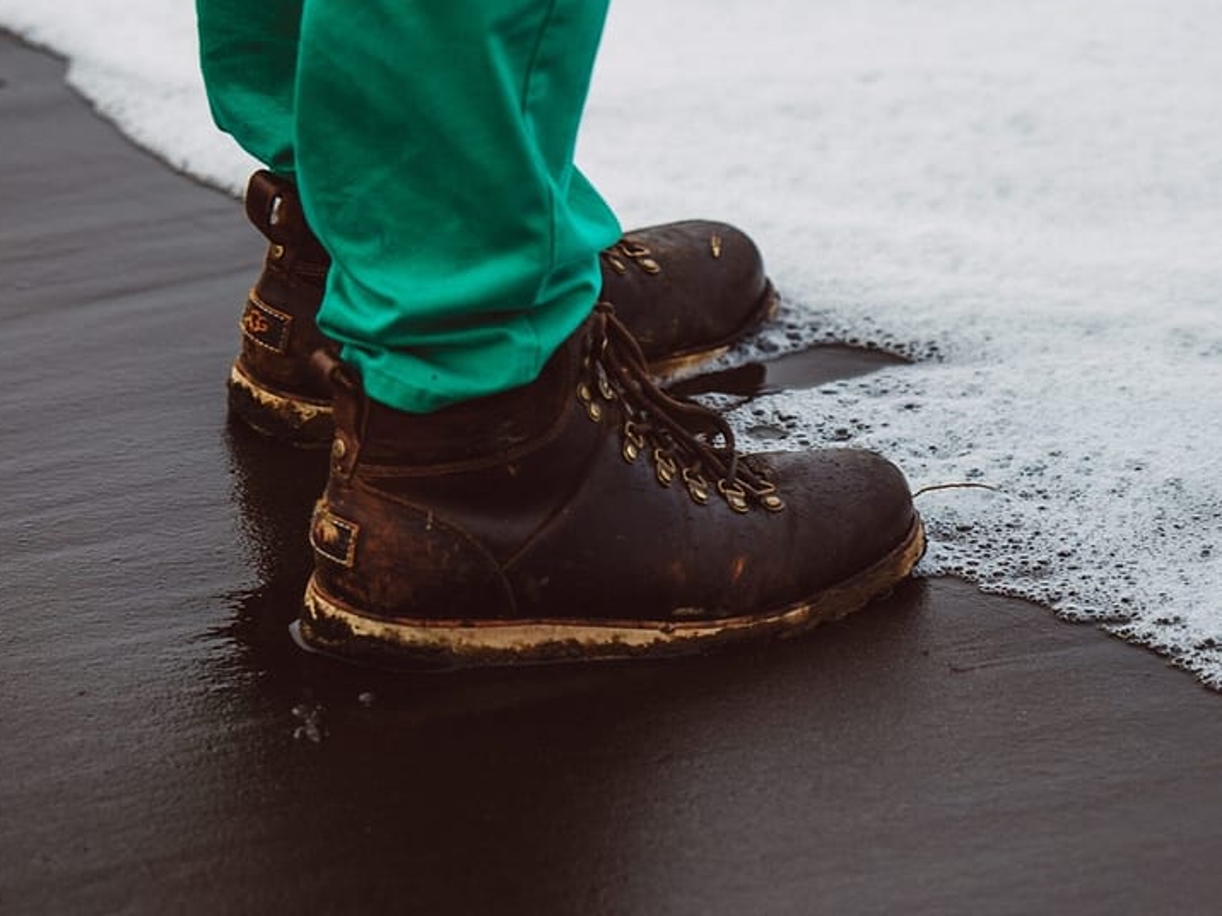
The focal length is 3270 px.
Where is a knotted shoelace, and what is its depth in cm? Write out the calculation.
Position in the image: (665, 422)
Endpoints: (587, 347), (778, 511)
Span in the image = sqrt((778 - 587)^2 + (511 - 347)^2) = 252 px
True span ≈ 12.4 cm
Depth = focal length * true span / span in the image = 3270 * 12.4 / 252 = 160.9 cm
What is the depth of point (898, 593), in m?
1.648
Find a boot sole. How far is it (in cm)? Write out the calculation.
Position in the image: (587, 640)
Endpoints: (305, 645), (918, 561)
Span in the image = sqrt((918 - 305)^2 + (645 - 561)^2) = 619 px
True span ≈ 29.7 cm
Depth = focal length * true span / span in the image = 3270 * 29.7 / 619 = 156.9 cm
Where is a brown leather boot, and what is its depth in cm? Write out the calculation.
Position in the image: (585, 523)
Endpoints: (313, 523), (916, 523)
Span in the image = 916 - 313 = 603 px
True span ≈ 28.7 cm
Depth = focal length * true span / span in the image = 3270 * 28.7 / 603 = 155.6 cm
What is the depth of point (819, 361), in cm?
191.3
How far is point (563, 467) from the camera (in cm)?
154.0
